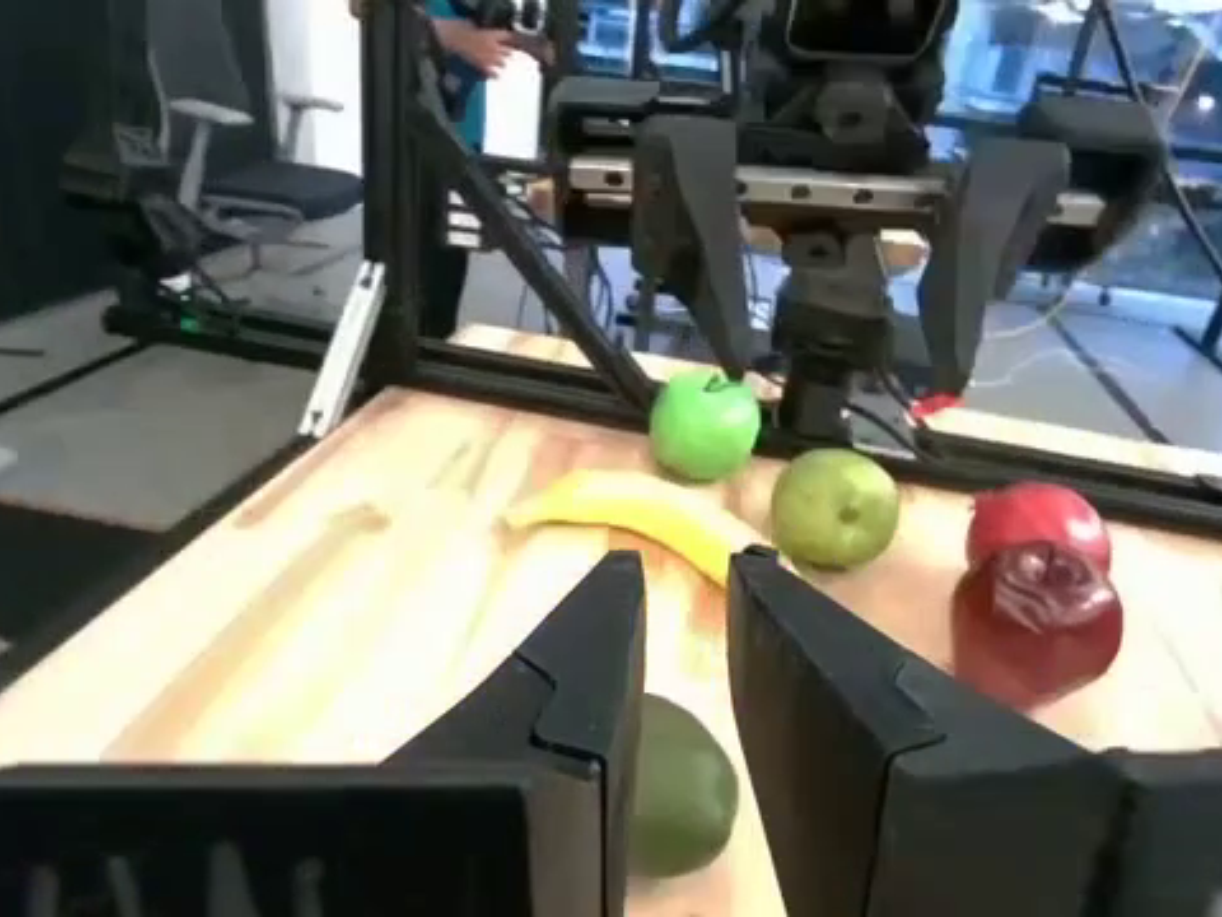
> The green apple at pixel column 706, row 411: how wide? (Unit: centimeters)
about 8.1cm
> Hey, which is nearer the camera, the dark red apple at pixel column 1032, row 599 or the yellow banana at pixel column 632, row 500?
the dark red apple
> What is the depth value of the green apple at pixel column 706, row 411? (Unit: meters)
about 0.597m
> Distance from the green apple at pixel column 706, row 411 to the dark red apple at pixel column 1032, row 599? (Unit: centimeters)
about 26.4cm
